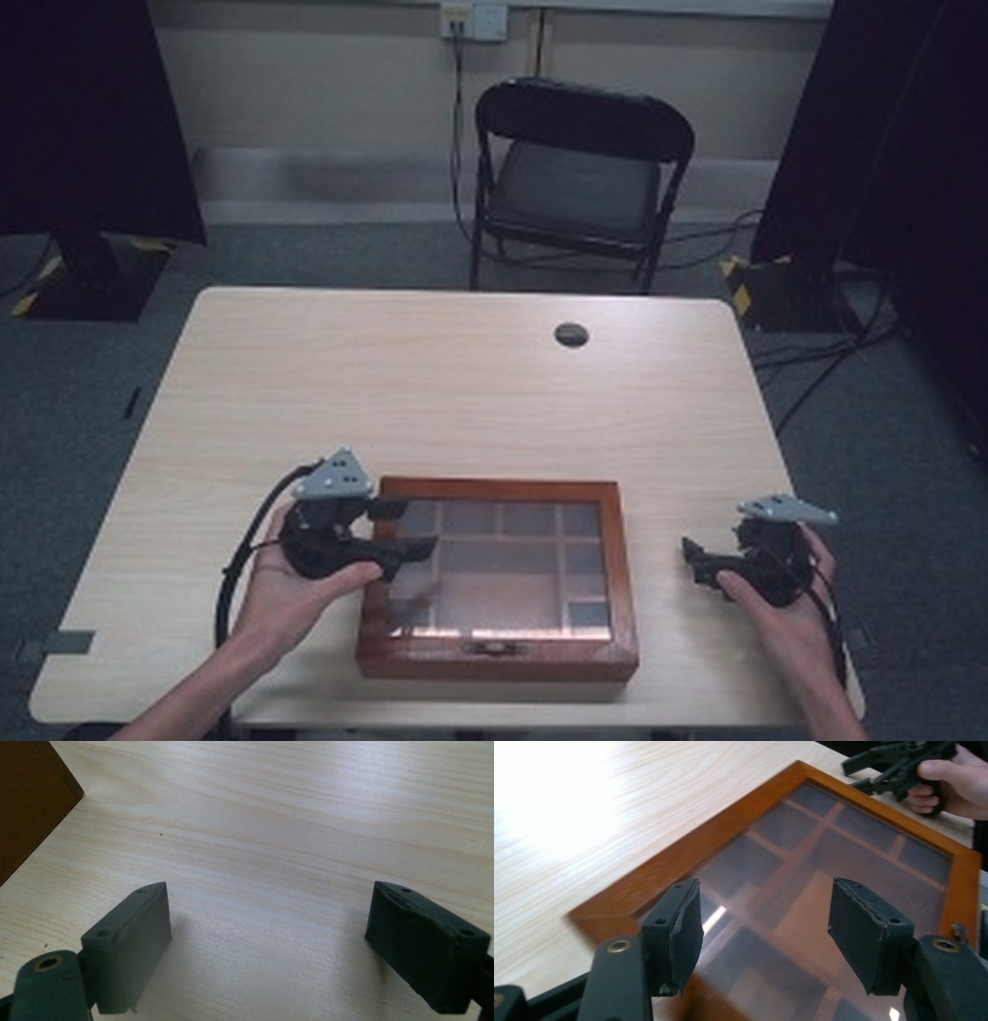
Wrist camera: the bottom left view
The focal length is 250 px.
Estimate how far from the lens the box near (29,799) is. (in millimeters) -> around 113 mm
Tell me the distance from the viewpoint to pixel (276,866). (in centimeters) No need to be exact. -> around 12 cm
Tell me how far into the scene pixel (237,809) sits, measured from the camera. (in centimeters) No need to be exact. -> around 14 cm
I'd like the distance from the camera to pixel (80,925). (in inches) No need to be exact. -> around 4 in
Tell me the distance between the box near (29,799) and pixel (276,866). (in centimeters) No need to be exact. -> around 12 cm
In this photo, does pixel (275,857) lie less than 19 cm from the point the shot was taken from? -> yep
